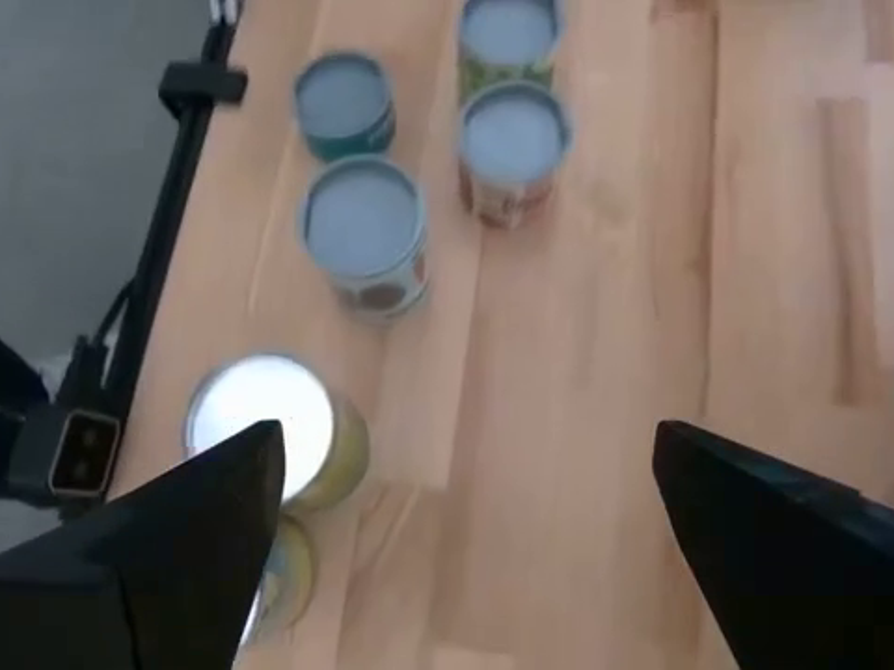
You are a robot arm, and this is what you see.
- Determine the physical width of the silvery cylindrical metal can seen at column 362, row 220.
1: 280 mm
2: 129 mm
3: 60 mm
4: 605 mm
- 3
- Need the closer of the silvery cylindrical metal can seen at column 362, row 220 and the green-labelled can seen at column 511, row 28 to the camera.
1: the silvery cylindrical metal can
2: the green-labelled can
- 1
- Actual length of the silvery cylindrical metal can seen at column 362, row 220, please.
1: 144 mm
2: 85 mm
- 2
